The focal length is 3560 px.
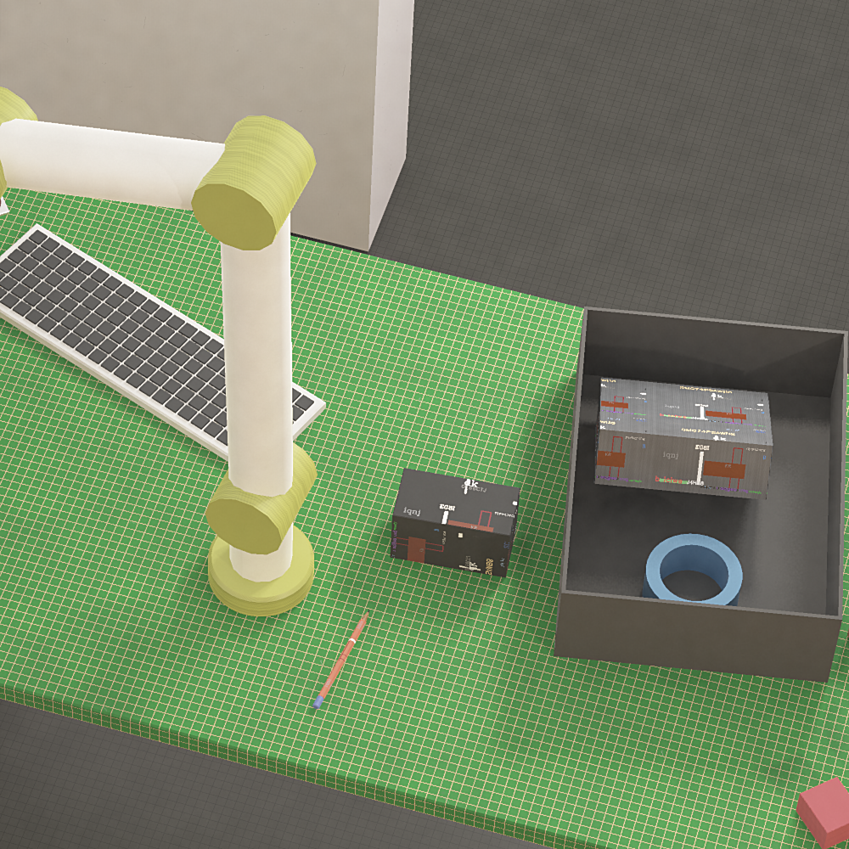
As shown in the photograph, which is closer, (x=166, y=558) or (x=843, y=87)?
(x=166, y=558)

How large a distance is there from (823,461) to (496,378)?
0.389 m

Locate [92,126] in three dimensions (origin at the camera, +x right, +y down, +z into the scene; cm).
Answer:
(-49.9, -44.9, 535.0)

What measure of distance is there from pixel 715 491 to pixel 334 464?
438mm

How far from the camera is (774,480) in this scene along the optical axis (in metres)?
4.040

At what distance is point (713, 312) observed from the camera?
5.350m

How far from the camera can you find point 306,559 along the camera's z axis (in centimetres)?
390.6

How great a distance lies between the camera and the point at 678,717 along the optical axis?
3.840m

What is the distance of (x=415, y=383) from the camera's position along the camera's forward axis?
13.481ft

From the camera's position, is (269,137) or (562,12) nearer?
(269,137)

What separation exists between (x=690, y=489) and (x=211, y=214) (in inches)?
29.99

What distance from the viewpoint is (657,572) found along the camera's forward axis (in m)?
3.895

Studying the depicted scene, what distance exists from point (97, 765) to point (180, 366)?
90.9cm

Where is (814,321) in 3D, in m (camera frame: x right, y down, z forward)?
(0.587, -0.155, 5.347)

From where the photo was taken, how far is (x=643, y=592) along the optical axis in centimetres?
391.6

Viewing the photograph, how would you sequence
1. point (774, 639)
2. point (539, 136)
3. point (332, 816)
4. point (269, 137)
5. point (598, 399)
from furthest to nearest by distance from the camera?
point (539, 136)
point (332, 816)
point (598, 399)
point (774, 639)
point (269, 137)

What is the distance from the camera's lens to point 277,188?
3.386m
